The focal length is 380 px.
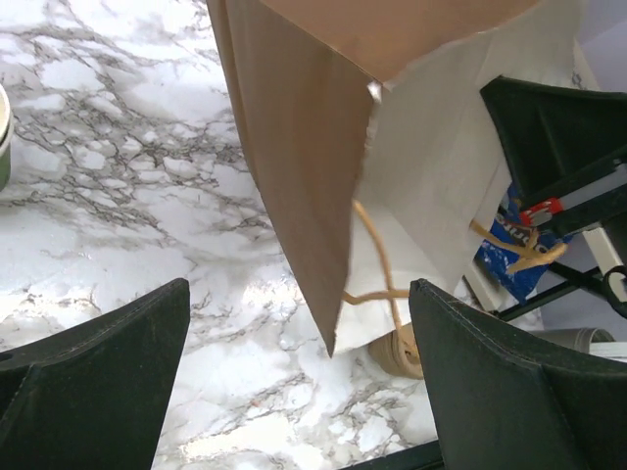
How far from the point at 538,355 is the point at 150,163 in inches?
17.52

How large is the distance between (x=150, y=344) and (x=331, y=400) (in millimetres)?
419

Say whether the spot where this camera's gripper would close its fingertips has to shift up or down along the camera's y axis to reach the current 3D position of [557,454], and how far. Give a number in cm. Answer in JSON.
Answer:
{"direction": "down", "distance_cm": 1.7}

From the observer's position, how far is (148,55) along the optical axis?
46.8 cm

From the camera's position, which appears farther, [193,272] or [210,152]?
[210,152]

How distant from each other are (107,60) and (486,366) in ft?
1.674

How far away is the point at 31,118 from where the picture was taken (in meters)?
0.385

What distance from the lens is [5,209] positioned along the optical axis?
35.6 centimetres

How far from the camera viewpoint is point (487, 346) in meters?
0.084

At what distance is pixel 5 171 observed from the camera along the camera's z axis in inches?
12.81

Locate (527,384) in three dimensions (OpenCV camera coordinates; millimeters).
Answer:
(38, 26, 68)

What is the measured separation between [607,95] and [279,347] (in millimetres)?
395

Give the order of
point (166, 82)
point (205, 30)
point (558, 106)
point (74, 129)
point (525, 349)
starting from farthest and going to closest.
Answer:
point (205, 30) → point (166, 82) → point (74, 129) → point (558, 106) → point (525, 349)

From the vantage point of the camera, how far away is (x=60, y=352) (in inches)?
3.11

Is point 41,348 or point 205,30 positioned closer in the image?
point 41,348

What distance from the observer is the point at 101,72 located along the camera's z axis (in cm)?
43.3

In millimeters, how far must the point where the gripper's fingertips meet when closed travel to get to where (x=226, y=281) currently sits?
320

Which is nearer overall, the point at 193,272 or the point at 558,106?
the point at 558,106

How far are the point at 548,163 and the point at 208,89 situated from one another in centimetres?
42.9

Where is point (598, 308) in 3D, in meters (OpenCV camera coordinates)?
(0.548, 0.135, 0.737)

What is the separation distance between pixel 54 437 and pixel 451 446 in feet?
0.315

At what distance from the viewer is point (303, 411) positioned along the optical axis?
0.463m

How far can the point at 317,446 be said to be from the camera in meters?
0.462

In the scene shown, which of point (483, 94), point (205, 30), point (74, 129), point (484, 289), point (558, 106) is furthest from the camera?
point (484, 289)

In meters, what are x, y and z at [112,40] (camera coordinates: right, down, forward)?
(-0.241, -0.236, 0.449)

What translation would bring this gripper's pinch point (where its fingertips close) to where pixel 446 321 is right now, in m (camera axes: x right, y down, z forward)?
(0.043, 0.005, -0.040)

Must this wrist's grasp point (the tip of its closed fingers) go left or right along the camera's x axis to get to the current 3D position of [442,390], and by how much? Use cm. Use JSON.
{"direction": "right", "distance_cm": 4.4}
